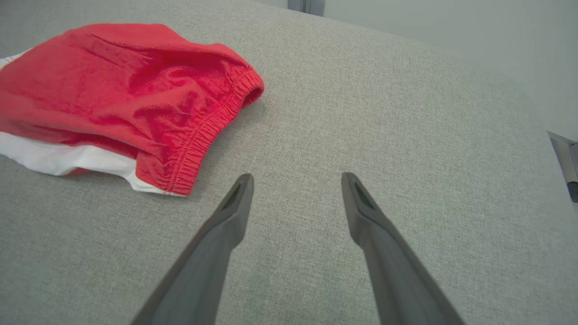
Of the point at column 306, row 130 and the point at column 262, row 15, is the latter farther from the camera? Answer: Yes
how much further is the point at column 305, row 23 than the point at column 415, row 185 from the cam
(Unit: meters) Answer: 0.110
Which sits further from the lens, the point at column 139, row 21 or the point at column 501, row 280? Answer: point at column 139, row 21
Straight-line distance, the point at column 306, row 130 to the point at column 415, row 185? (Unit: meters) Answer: 0.120
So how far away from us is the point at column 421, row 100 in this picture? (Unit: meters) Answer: 0.269
